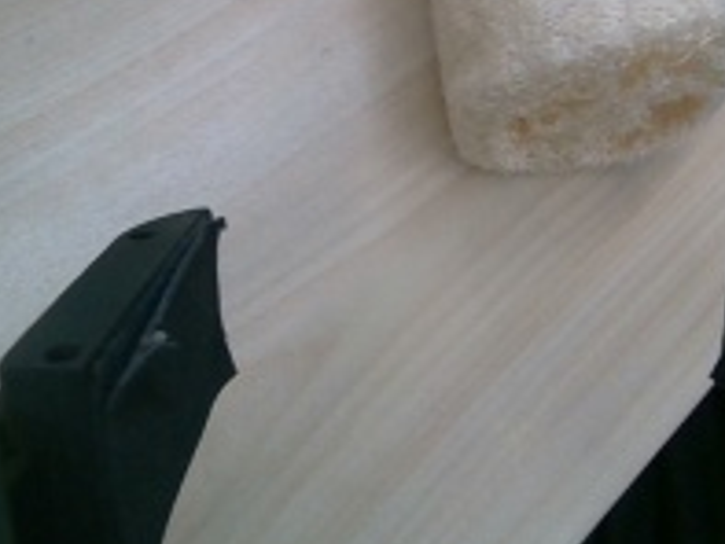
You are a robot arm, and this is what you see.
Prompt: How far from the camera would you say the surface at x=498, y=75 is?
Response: It's roughly 0.151 meters from the lens.

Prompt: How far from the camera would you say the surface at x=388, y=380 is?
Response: It's roughly 0.178 meters from the lens.

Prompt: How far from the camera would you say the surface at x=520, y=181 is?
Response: It's roughly 0.199 meters from the lens.

